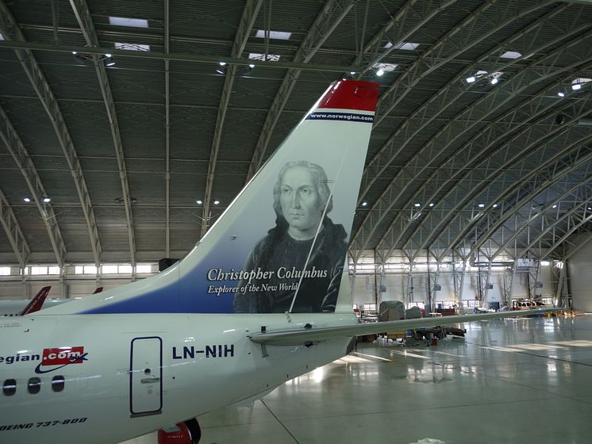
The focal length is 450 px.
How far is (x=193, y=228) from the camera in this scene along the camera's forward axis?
1802 inches

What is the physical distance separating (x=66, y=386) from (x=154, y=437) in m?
6.48

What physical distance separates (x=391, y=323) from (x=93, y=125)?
3087cm

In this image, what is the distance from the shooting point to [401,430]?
448 inches

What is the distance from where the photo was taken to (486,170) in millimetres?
42219

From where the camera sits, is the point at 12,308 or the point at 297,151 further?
the point at 12,308

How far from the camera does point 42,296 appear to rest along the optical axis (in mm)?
22016

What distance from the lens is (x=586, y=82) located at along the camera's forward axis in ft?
92.7

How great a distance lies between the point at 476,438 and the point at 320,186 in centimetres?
772

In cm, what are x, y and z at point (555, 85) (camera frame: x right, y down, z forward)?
(1719, -905, 2986)

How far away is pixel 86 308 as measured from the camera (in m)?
6.38

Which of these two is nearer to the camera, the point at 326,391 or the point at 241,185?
the point at 326,391

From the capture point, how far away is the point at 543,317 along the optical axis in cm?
5094

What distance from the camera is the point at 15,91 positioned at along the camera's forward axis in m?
27.5

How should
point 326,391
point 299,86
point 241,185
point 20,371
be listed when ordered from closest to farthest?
point 20,371
point 326,391
point 299,86
point 241,185

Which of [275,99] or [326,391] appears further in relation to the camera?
[275,99]

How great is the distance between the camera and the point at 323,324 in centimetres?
694

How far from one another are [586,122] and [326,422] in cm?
3327

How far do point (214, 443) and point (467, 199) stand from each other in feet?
143

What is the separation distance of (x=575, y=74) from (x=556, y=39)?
6.57m

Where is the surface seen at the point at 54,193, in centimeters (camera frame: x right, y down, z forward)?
(-2076, -249, 3878)

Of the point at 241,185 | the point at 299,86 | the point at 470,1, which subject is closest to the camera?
the point at 470,1

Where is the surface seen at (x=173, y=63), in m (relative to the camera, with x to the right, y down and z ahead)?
(-6.87, -8.87, 25.28)
